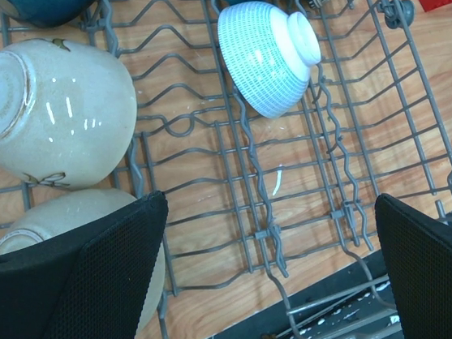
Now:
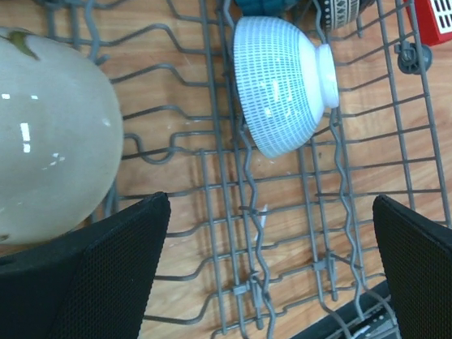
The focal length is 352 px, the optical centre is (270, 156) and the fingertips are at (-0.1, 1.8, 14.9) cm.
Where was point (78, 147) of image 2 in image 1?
[104, 111]
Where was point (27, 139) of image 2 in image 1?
[69, 108]
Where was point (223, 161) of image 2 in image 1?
[236, 130]
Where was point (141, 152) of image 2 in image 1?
[167, 128]
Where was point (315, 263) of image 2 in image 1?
[333, 212]
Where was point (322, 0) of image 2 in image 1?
out of view
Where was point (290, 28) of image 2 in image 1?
[264, 6]
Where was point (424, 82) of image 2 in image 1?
[407, 31]
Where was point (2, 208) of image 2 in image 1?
[58, 153]
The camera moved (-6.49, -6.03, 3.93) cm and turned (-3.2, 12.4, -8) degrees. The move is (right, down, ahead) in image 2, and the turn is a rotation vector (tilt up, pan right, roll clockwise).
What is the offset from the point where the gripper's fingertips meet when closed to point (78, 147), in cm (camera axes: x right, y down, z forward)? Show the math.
Same point in image 1: (104, 111)
Lens distortion: small
Without the rotation = (104, 111) rotated by (3.2, -12.4, 8) degrees = (7, 51)
Shift in y = 51 − 147 = -96 px
Pixels from centre = 51 − 156 = -105 px
Depth = (focal length × move down − pixels from centre × move ahead) ÷ shift = (352 × (-6.03) − (-105) × 3.93) ÷ (-96) = (-2122.56 − (-412.65)) ÷ (-96) = -1709.91 ÷ (-96) = 17.8 cm
Right of the camera = (x − centre x) × depth ÷ focal length = (78 − 270) × 17.8 ÷ 352 = -9.7 cm
Down from the camera = (y − centre y) × depth ÷ focal length = (147 − 156) × 17.8 ÷ 352 = -0.5 cm
Offset = (right, down, depth) − fingertips = (-9.7, -0.5, 17.8) − (-0.1, 1.8, 14.9) = (-9.6, -2.3, 2.9) cm
Between the fingers? no
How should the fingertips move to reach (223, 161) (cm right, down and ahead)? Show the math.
Same point in image 1: (236, 130)
Lens distortion: small
Without the rotation = (236, 130) rotated by (3.2, -12.4, 8) degrees = (162, 98)
Shift in y = 98 − 161 = -63 px
Pixels from centre = 98 − 156 = -58 px
Depth = (focal length × move down − pixels from centre × move ahead) ÷ shift = (352 × (-6.03) − (-58) × 3.93) ÷ (-63) = (-2122.56 − (-227.94)) ÷ (-63) = -1894.62 ÷ (-63) = 30.1 cm
Right of the camera = (x − centre x) × depth ÷ focal length = (223 − 270) × 30.1 ÷ 352 = -4.0 cm
Down from the camera = (y − centre y) × depth ÷ focal length = (161 − 156) × 30.1 ÷ 352 = 0.4 cm
Offset = (right, down, depth) − fingertips = (-4.0, 0.4, 30.1) − (-0.1, 1.8, 14.9) = (-3.9, -1.4, 15.2) cm
Between the fingers? no
